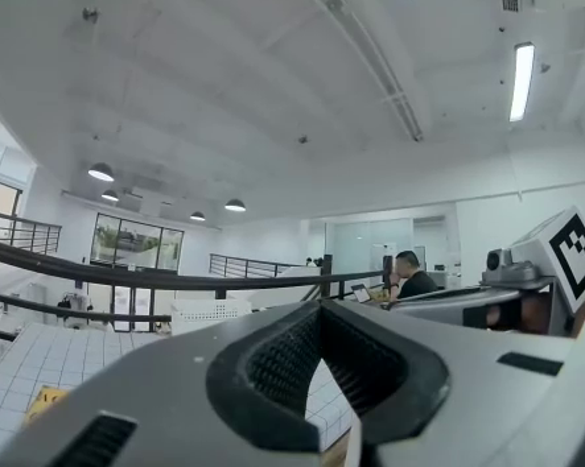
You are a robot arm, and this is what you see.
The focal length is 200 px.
Query: What is the depth value of the white basket at 207,314?
A) 1.6 metres
B) 0.8 metres
Result: B) 0.8 metres
Query: What depth does the camera see the black railing at 141,277 at?
A) 2.3 metres
B) 1.4 metres
C) 0.9 metres
Result: C) 0.9 metres
Query: How long would a straight line from the white basket at 207,314 to the black railing at 141,277 be?
A) 1.7 metres
B) 0.4 metres
C) 1.0 metres
D) 0.6 metres
Result: B) 0.4 metres
Query: Would pixel 214,172 be more than 10 metres from the camera in this shot?
A) No
B) Yes
Result: A) No
Query: Depth-wise, which is further back, pixel 355,223 or pixel 207,279?
A) pixel 355,223
B) pixel 207,279
Result: A) pixel 355,223
